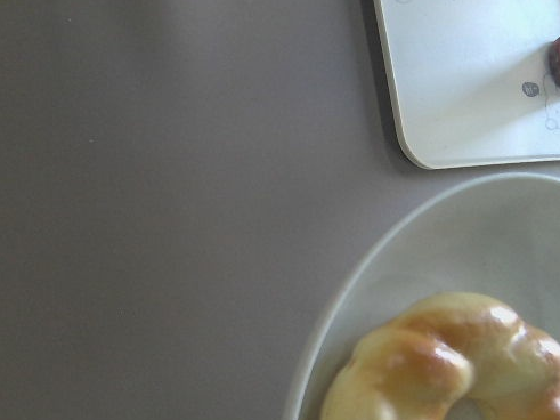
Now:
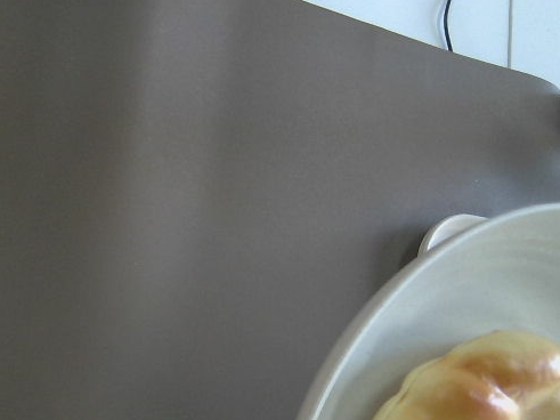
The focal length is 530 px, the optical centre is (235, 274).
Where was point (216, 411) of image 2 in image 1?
[258, 82]
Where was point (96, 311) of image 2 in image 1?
[164, 13]
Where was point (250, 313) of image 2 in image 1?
[265, 14]
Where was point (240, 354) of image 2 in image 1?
[264, 43]
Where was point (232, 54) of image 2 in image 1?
out of view
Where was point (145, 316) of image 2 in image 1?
[197, 17]
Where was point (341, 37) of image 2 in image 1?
out of view
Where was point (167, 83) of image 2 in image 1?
out of view
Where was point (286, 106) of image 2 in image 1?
out of view
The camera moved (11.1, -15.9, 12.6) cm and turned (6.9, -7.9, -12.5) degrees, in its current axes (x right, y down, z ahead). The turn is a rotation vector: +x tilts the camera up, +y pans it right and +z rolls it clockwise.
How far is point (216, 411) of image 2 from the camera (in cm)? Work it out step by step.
Same point in image 1: (258, 82)
Lens distortion: small
Without the rotation = (258, 82) rotated by (-6.9, 7.9, 12.5) degrees = (363, 165)
Disparity in y = 165 − 411 = -246 px
Pixels from centre = 165 − 274 = -109 px
Depth = (focal length × move down − pixels from centre × move ahead) ÷ disparity = (530 × (-15.9) − (-109) × 12.6) ÷ (-246) = (-8427 − (-1373.4)) ÷ (-246) = -7053.6 ÷ (-246) = 28.7 cm
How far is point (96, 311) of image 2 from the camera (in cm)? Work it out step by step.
Same point in image 1: (164, 13)
Lens distortion: small
Without the rotation = (164, 13) rotated by (-6.9, 7.9, 12.5) degrees = (287, 87)
Disparity in y = 87 − 311 = -224 px
Pixels from centre = 87 − 274 = -187 px
Depth = (focal length × move down − pixels from centre × move ahead) ÷ disparity = (530 × (-15.9) − (-187) × 12.6) ÷ (-224) = (-8427 − (-2356.2)) ÷ (-224) = -6070.8 ÷ (-224) = 27.1 cm
